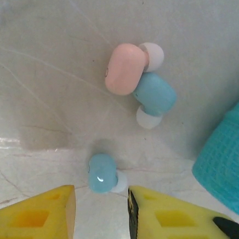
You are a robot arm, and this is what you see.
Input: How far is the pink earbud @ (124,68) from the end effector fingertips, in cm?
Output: 5.5 centimetres
